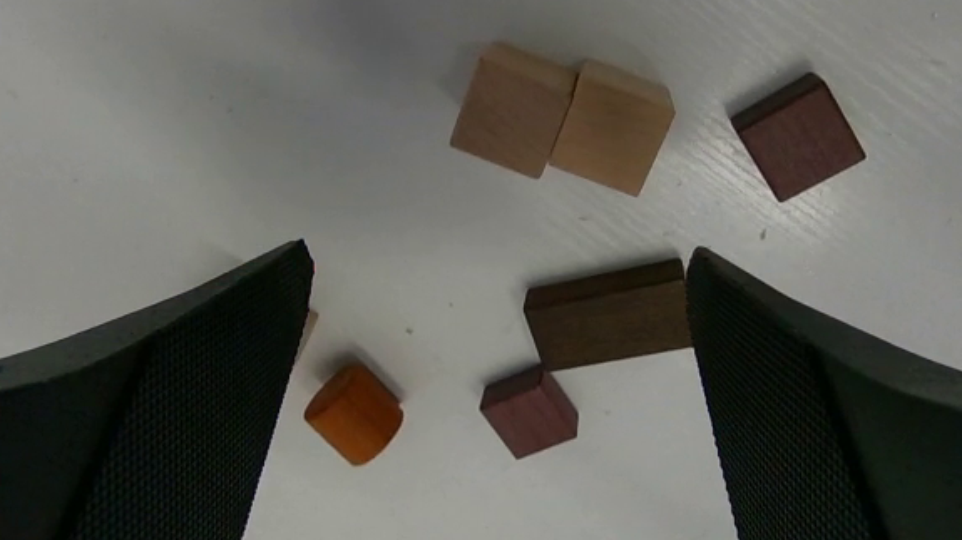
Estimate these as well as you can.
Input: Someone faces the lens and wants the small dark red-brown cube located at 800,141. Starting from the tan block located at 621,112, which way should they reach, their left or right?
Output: left
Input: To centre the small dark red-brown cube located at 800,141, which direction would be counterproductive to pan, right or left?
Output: left
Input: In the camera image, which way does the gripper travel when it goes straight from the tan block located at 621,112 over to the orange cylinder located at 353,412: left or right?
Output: left
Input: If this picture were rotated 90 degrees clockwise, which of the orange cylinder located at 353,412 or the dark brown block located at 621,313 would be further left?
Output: the orange cylinder
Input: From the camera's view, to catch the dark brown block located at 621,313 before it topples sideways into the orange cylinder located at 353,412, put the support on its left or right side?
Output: left
